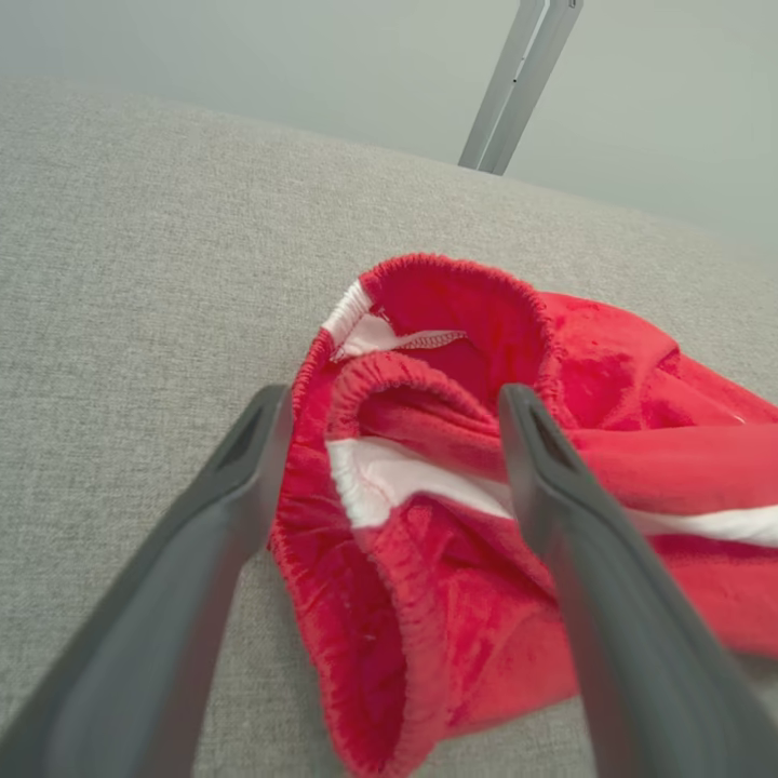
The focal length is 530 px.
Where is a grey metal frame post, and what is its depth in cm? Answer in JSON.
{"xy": [538, 41], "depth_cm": 65.7}
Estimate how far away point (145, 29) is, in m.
0.589
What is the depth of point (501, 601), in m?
0.137
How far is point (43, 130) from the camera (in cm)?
27.9
